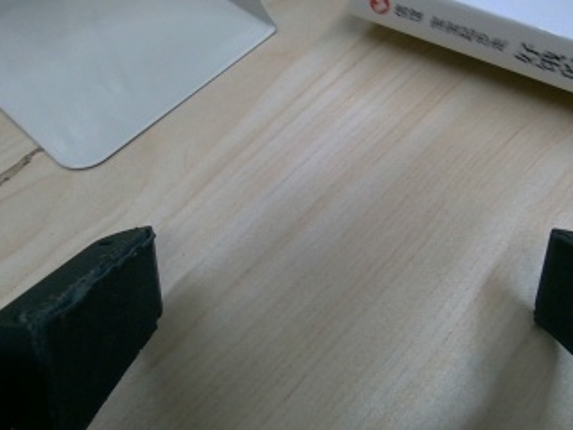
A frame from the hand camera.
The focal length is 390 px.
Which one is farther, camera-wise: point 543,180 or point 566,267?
Point 543,180
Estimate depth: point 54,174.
About 121 millimeters
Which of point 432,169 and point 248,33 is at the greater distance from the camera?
Point 248,33
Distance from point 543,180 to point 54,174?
About 146 millimeters
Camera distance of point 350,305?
About 97 millimeters
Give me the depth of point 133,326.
About 73 millimeters
